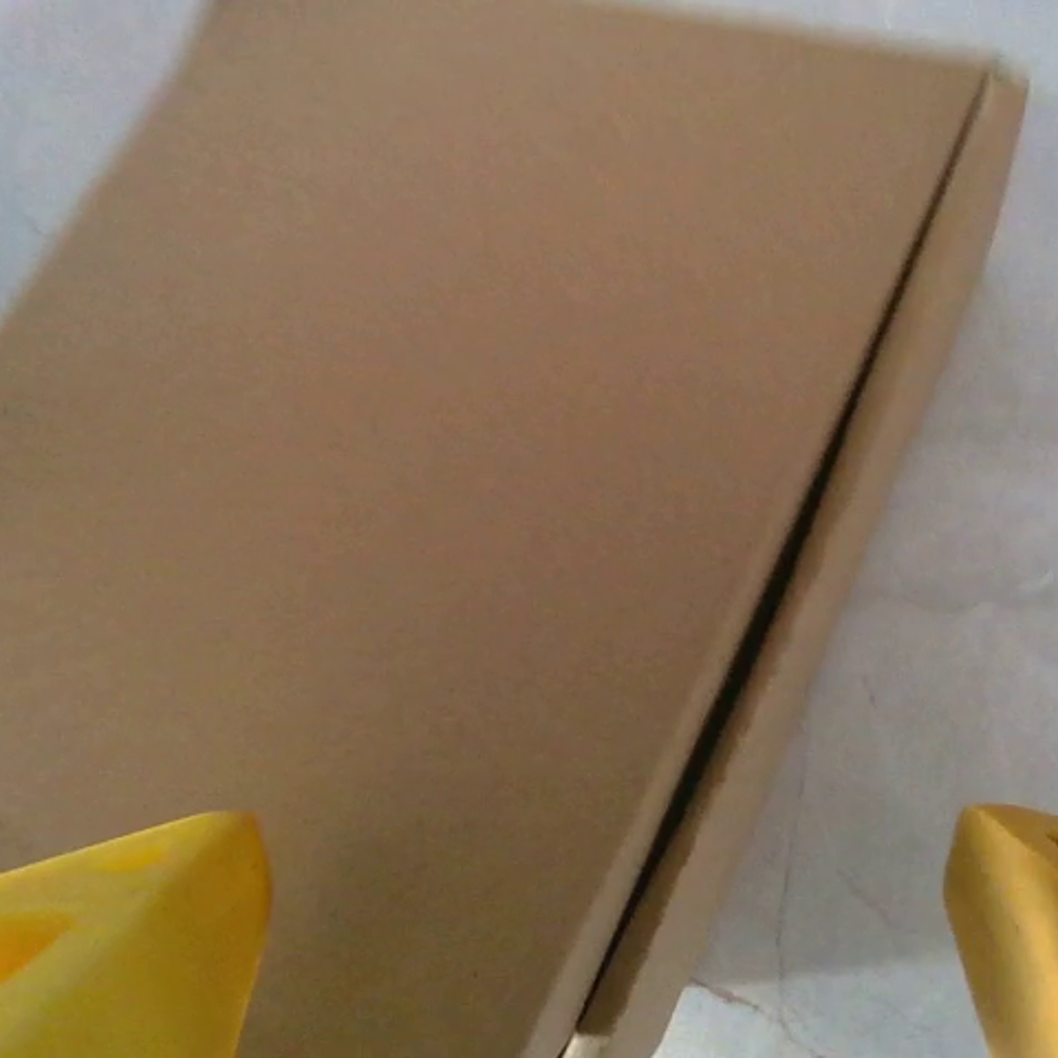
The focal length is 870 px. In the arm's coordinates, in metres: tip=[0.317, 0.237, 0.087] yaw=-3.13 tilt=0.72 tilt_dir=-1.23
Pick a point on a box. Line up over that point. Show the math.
Box: at (448, 444)
Spot straight below the gripper: (621, 850)
Gap right in the image ~ -0.024 m
Gap up in the image ~ 0.052 m
Image right, in the arm's axes = (cos(yaw), sin(yaw)) = (cos(-3.13), sin(-3.13)) = (-1.000, -0.012)
Image up, in the arm's axes = (-sin(yaw), cos(yaw)) = (0.012, -1.000)
Move = gap right * image right + gap up * image up = -0.024 * (-1.000, -0.012) + 0.052 * (0.012, -1.000) = (0.025, -0.052) m
Goal = tip + move = (0.317, 0.237) + (0.025, -0.052) = (0.342, 0.185) m
Length of the move = sqrt(0.025**2 + (-0.052)**2) = 0.058 m
Lined up already (within 0.02 m)? 0.058 >= 0.02, so no
